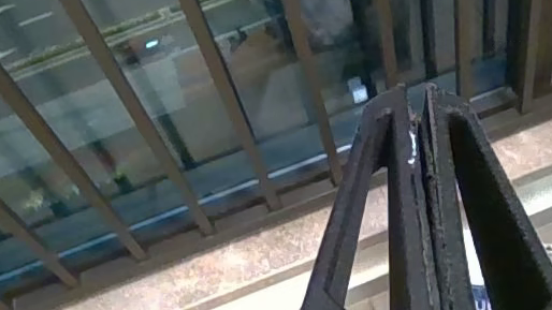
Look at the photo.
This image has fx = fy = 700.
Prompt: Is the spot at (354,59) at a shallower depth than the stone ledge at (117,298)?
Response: yep

